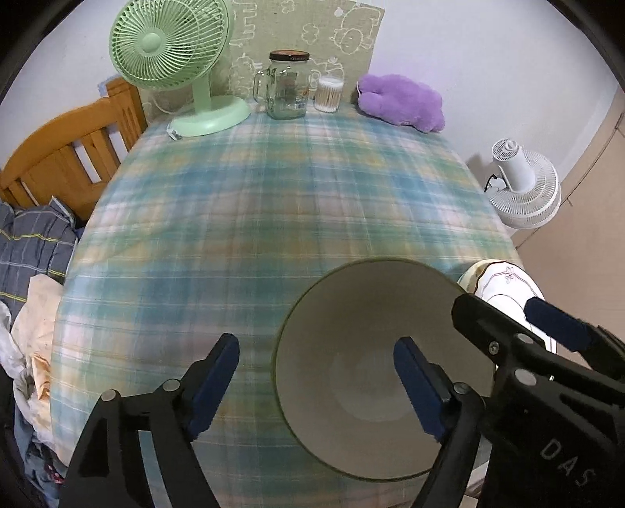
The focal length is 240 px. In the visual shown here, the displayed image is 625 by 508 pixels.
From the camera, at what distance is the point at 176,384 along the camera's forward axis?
2.72 inches

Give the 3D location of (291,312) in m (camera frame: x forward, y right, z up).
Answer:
(0.128, -0.013, -0.021)

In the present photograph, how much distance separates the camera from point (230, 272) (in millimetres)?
231

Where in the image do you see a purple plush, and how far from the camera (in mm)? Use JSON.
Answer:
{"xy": [402, 102], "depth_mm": 400}

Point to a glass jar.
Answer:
[287, 90]

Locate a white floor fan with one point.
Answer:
[523,187]

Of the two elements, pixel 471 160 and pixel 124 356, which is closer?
pixel 124 356

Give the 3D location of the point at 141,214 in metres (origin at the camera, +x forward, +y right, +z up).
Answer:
(0.252, -0.232, 0.078)

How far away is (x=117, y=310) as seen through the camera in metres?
0.19

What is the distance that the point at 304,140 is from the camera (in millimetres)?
361

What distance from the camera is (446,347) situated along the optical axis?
0.13 metres

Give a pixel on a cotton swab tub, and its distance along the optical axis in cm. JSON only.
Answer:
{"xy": [329, 93], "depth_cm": 39.3}

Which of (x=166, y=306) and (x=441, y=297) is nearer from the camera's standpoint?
(x=441, y=297)

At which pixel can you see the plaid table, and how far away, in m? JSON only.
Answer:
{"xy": [273, 203], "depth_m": 0.282}

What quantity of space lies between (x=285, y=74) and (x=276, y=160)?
179 millimetres

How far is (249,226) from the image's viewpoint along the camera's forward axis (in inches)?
10.28

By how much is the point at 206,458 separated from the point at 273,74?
533mm

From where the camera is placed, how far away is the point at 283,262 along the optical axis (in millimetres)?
245

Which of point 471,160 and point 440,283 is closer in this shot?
point 440,283

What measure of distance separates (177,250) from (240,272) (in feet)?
0.27

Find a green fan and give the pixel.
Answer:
(172, 43)

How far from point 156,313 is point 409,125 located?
0.61 metres

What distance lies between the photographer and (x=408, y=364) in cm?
9.3
